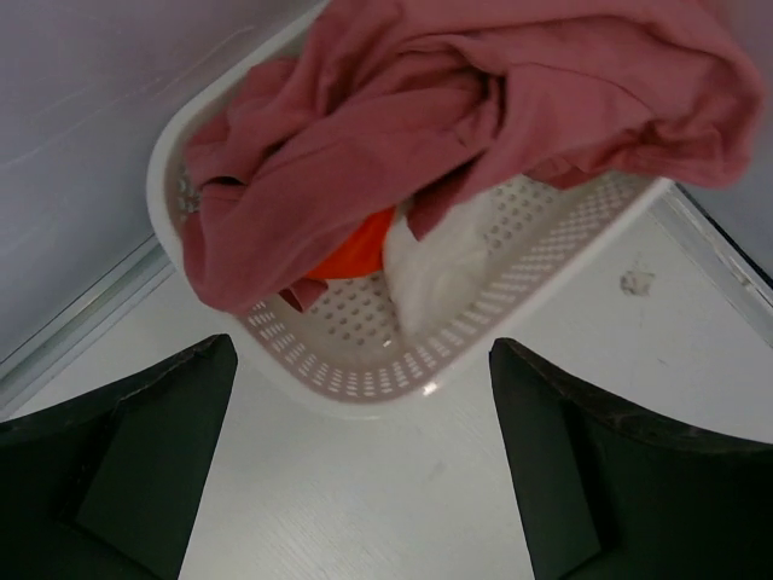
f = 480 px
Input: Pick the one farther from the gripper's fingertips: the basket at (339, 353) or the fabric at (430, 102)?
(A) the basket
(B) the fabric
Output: (A)
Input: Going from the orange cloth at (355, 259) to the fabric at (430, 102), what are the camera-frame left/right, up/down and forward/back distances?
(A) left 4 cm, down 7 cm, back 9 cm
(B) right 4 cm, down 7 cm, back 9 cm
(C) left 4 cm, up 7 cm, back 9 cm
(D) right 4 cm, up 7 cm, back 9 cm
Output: (D)
